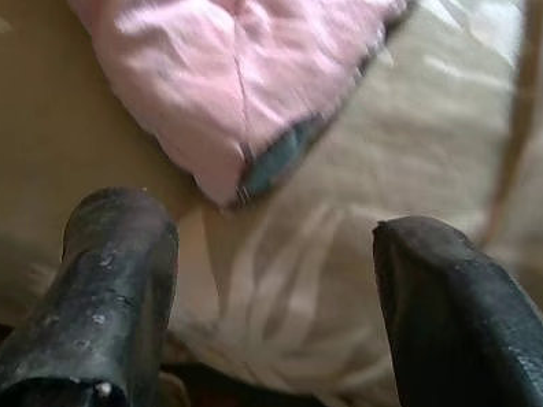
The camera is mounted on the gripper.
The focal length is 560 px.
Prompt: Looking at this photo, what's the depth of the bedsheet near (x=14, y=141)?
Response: 19.0 centimetres.

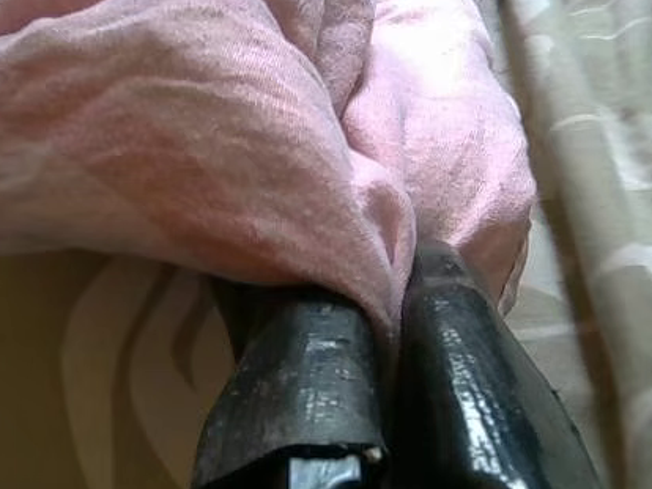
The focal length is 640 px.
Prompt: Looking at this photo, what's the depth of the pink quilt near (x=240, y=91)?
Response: 7.3 centimetres.

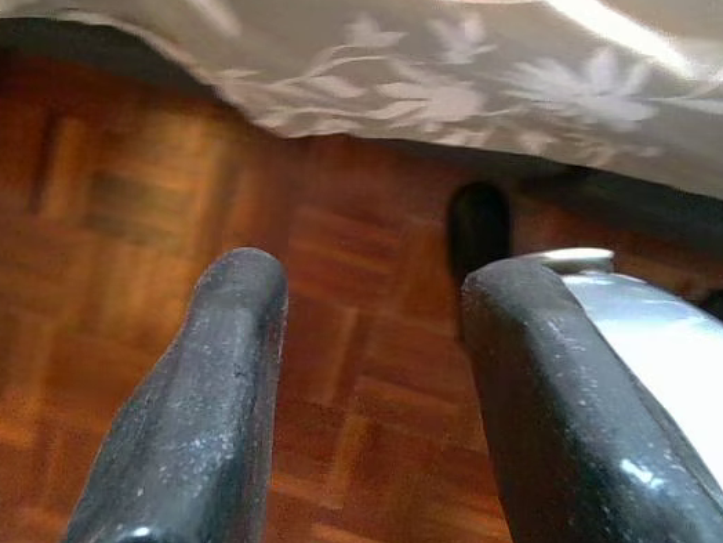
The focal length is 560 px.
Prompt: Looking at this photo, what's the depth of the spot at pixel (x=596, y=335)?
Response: 7.4 centimetres.

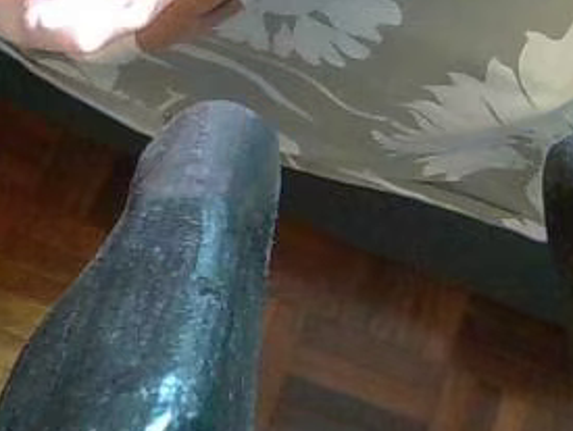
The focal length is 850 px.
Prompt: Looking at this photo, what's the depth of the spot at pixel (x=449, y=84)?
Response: 36.1 centimetres.

